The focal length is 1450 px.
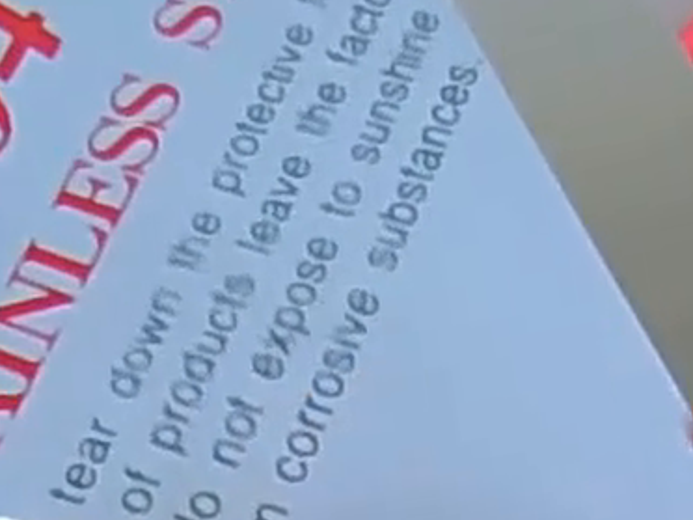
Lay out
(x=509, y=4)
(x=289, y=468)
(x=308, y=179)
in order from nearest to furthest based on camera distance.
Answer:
(x=289, y=468), (x=308, y=179), (x=509, y=4)

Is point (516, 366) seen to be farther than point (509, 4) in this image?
No

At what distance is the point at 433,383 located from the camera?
41.2 cm

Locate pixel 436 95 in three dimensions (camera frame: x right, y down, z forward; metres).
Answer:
(0.028, -0.051, 0.453)

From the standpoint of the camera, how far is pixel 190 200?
44.7 cm

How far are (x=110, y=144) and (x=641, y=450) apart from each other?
190 mm

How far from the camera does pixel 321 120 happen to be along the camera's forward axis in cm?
45.4

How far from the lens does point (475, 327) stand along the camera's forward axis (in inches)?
16.46

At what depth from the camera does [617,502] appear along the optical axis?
0.388 m

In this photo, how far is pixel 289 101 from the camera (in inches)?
18.07

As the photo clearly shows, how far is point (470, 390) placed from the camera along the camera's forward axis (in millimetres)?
409

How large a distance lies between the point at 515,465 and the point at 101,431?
0.117 metres

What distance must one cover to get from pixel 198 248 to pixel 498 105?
0.337ft

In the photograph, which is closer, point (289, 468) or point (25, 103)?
point (289, 468)

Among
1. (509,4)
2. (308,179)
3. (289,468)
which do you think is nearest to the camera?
(289,468)

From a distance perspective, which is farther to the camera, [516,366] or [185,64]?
[185,64]

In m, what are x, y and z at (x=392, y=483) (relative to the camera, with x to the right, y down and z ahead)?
(0.013, 0.061, 0.399)

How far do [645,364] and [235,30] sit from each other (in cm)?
17.3

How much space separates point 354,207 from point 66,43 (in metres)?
0.117

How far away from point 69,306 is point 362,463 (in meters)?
0.101

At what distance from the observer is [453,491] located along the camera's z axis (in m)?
0.397

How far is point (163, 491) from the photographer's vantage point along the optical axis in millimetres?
405

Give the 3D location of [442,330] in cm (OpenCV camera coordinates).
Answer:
(2.8, 2.0, 41.9)
